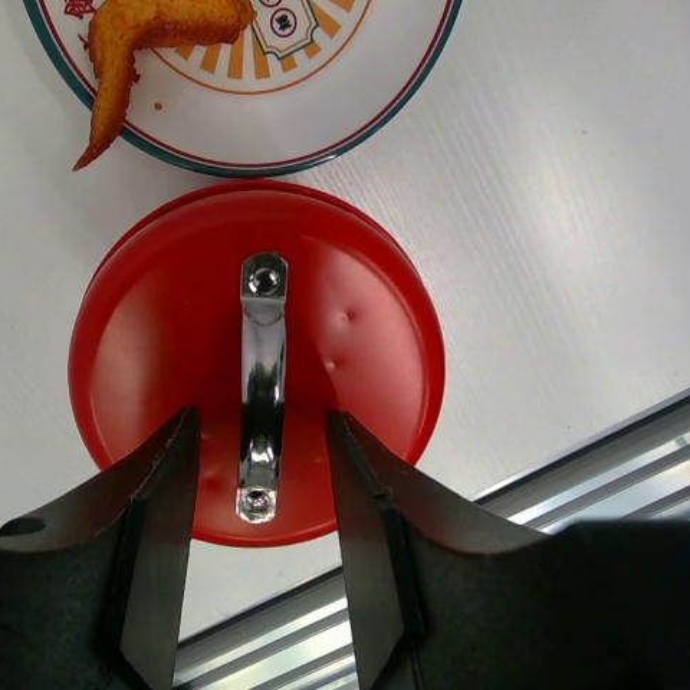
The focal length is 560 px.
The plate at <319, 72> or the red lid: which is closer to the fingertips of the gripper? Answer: the red lid
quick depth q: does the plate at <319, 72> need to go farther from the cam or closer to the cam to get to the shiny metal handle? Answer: closer
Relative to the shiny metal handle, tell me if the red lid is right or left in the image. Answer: left
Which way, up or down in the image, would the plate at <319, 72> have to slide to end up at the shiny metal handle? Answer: down
